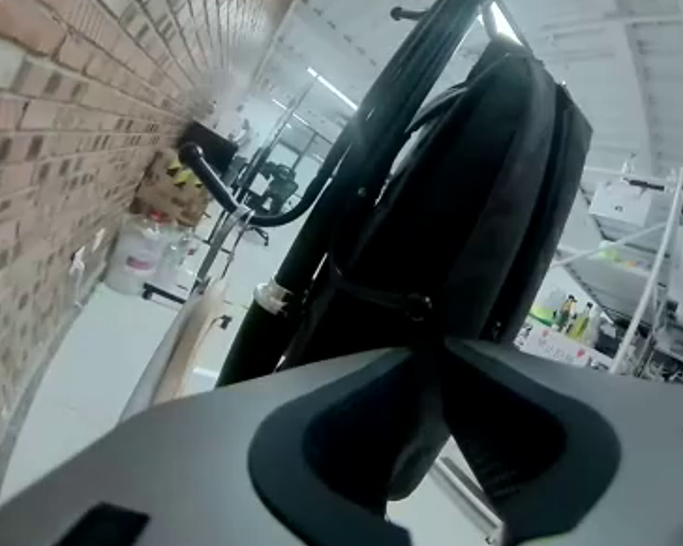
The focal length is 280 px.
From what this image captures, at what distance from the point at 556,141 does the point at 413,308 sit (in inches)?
6.16

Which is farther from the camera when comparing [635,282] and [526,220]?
[635,282]

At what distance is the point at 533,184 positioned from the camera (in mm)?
148

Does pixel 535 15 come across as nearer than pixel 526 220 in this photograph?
No

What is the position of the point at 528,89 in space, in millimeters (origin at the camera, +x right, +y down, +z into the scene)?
(128, -129, 142)

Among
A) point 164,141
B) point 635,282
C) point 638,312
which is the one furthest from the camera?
point 164,141

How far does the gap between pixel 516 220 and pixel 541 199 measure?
1.07 inches

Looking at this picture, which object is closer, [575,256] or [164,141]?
[575,256]

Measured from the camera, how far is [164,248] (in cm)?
179.5

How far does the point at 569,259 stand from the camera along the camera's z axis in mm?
1177

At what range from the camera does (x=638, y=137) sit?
1.407 metres

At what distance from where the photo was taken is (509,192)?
5.96 inches

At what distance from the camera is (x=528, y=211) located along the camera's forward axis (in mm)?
152

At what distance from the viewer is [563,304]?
3.995ft

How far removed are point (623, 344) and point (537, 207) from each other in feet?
4.198

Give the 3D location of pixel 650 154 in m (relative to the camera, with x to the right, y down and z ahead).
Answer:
(2.803, -0.981, 1.449)

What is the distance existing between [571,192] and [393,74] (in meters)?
0.201

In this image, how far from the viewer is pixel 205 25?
0.825 m

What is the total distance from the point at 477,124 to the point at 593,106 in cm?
277.0

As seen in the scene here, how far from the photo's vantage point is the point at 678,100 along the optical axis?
837mm

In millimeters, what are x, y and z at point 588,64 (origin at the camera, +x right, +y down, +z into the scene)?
(1783, -1531, 1201)

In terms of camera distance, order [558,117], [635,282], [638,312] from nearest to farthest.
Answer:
[558,117]
[638,312]
[635,282]

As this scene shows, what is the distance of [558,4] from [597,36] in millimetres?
369
